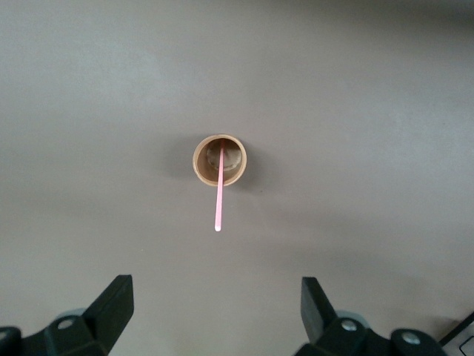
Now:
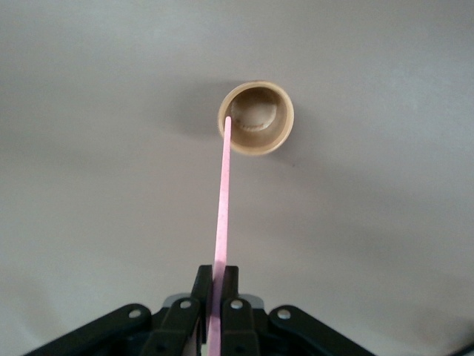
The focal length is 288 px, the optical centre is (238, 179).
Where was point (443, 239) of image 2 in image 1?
[396, 245]
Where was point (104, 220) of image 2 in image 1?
[108, 255]
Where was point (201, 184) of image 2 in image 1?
[187, 216]
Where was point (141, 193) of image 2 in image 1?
[138, 228]
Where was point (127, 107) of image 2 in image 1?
[124, 159]
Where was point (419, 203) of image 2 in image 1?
[369, 216]
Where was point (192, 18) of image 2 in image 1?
[170, 91]
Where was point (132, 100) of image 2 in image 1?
[128, 154]
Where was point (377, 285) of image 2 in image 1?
[348, 293]
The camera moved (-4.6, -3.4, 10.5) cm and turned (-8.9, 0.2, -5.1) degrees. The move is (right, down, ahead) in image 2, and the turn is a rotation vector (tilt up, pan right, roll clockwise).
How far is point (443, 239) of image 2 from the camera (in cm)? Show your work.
In image 1: (396, 245)
Lens distortion: small
Corrected for the turn = (396, 245) rotated by (8.9, -0.2, 5.1) degrees = (386, 212)
Parallax in x = 386 − 443 = -57 px
Pixels from centre = 386 − 238 = 148 px
Depth = (focal length × move right − pixels from centre × move ahead) ÷ parallax = (288 × (-4.6) − 148 × 10.5) ÷ (-57) = (-1324.8 − 1554) ÷ (-57) = -2878.8 ÷ (-57) = 50.5 cm
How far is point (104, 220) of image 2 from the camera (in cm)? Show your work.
In image 1: (108, 255)
Lens distortion: small
Corrected for the turn = (108, 255) rotated by (8.9, -0.2, 5.1) degrees = (106, 197)
Parallax in y = 197 − 220 = -23 px
Pixels from centre = 197 − 179 = 18 px
Depth = (focal length × move down − pixels from centre × move ahead) ÷ parallax = (288 × (-3.4) − 18 × 10.5) ÷ (-23) = (-979.2 − 189) ÷ (-23) = -1168.2 ÷ (-23) = 50.8 cm
